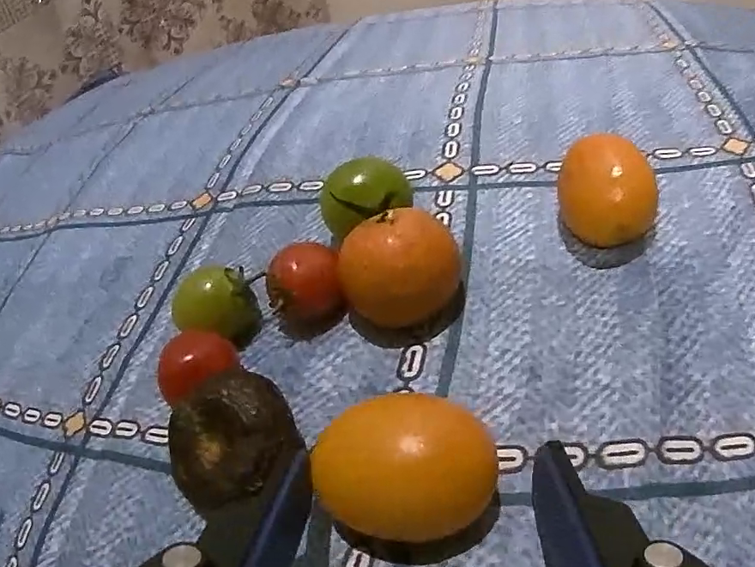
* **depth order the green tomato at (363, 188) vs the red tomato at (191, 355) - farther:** The green tomato.
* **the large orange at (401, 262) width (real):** 3.7 centimetres.
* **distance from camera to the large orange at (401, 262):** 15.2 centimetres.
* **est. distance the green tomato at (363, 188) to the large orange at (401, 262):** 4.3 centimetres.
